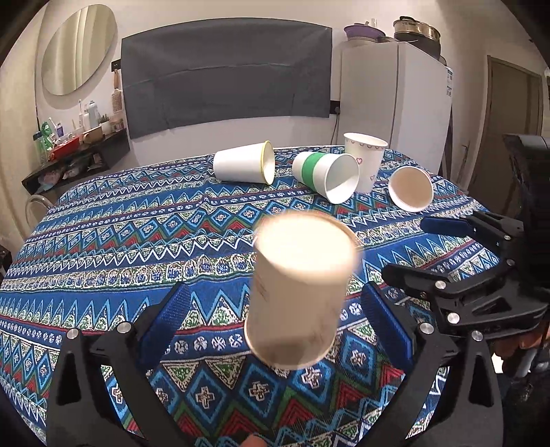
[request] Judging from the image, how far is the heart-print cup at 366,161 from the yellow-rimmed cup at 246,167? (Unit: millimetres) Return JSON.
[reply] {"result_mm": 184}
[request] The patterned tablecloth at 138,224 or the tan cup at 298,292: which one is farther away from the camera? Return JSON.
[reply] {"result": "patterned tablecloth"}
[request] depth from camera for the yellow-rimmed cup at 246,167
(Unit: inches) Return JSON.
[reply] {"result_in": 12.3}
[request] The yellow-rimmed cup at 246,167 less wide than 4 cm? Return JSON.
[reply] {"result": false}
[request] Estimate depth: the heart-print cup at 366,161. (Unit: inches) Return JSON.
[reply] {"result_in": 11.5}
